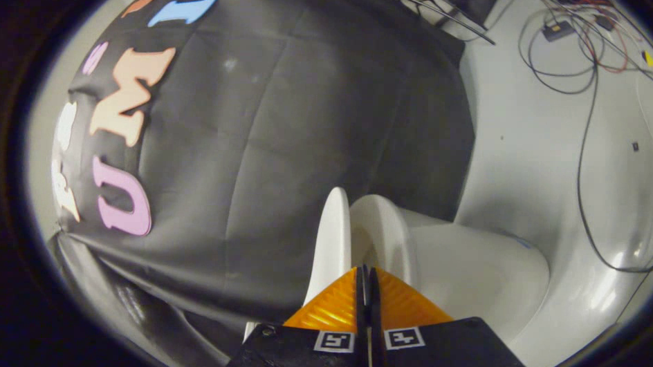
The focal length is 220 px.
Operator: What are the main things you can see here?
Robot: Gripper fingers, a white container, a white disc-like piece, a dark sheet, letter shapes and cables
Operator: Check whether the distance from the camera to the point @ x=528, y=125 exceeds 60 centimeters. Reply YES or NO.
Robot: NO
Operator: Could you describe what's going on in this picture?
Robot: A gripper with orange fingers and black-and-white square markers reaches toward a white, rounded container with a white disc-like piece beside it. Behind them is a dark sheet with colourful letter shapes on the left, and a pale surface with tangled cables on the right. The view is curved, as if through a wide-angle lens.
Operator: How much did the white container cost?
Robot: The photo can't tell us what the white container cost.
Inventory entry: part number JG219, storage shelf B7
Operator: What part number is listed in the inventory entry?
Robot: JG219
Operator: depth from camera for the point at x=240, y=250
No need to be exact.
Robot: approx. 56 centimeters
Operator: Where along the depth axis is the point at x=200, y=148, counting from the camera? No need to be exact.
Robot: approx. 51 centimeters
